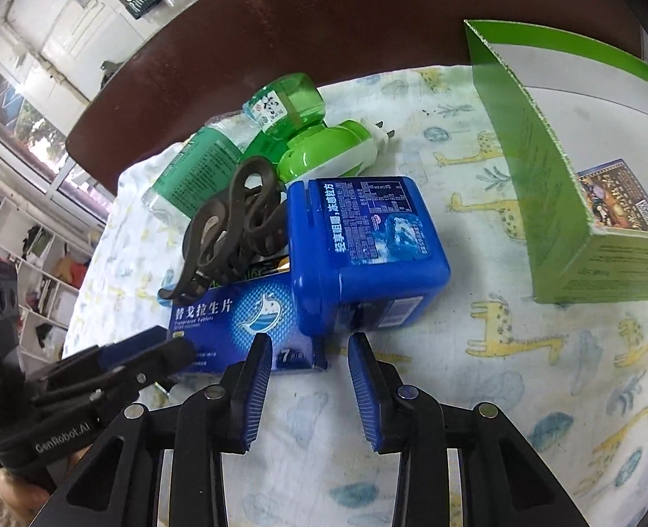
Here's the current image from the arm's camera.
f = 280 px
Q: Pixel [323, 266]: more than 6 centimetres from the lens or not?
1: No
2: Yes
A: 2
Q: Does pixel [465, 240] or pixel [102, 104] sit farther from the camera?
1: pixel [465, 240]
2: pixel [102, 104]
A: 2
Q: Tell me the distance from the viewpoint to pixel [383, 457].
1: 21.3 centimetres
2: 10.3 centimetres
A: 2
Q: What's the depth to pixel [311, 300]?
1: 8.9 centimetres
2: 14.8 centimetres
3: 5.3 centimetres
A: 1
